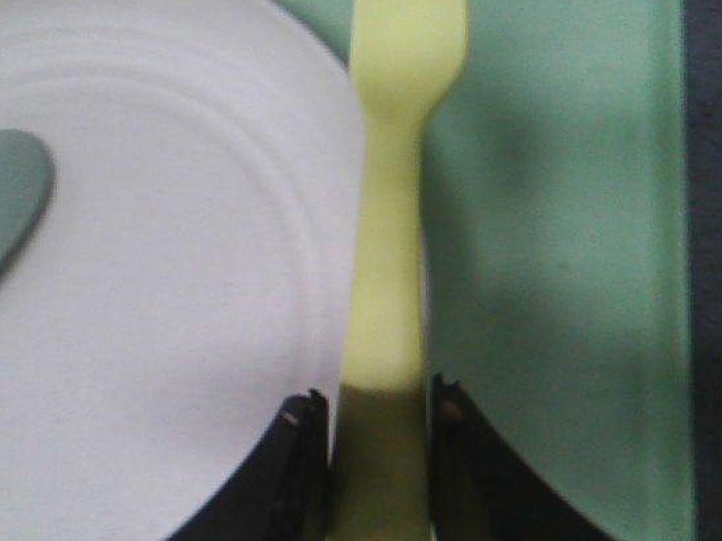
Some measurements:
measured depth of the surface at x=553, y=73 (cm) ... 21.0
nearest to cam (the tray @ x=567, y=254|the surface at x=434, y=15) ... surface at x=434, y=15
estimated depth of the fork @ x=396, y=226 (cm) ... 12.4
